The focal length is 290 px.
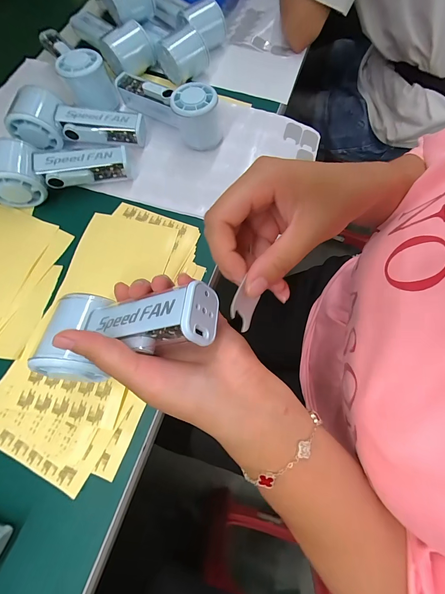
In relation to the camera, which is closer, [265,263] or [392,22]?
[265,263]

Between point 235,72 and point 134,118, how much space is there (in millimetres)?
257

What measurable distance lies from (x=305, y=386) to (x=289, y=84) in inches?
20.58

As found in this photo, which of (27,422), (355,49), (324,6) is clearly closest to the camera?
(27,422)

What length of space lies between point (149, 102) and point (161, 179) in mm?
108

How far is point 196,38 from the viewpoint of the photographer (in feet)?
1.24

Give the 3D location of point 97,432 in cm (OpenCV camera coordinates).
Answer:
(-11.3, 12.3, 29.4)

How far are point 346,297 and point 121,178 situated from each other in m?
0.32

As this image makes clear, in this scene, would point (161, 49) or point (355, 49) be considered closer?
point (161, 49)

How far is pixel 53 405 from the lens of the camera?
301mm

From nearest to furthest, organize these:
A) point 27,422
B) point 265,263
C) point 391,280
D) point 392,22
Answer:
point 265,263 → point 391,280 → point 27,422 → point 392,22

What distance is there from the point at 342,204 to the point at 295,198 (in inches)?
1.42

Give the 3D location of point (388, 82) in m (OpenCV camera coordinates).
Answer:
(0.361, -0.466, 0.539)

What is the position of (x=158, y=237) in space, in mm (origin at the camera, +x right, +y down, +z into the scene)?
(-74, -74, 347)

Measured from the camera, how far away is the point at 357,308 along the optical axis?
0.23m

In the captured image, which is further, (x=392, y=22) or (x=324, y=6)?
(x=392, y=22)

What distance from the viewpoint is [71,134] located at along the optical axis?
1.217ft

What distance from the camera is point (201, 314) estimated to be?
0.610 ft

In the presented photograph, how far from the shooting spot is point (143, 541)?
19.92 inches

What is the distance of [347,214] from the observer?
17.7 centimetres

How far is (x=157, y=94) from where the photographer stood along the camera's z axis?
0.35 m

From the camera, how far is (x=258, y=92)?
20.60 inches

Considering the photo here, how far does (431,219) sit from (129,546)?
1.985 feet
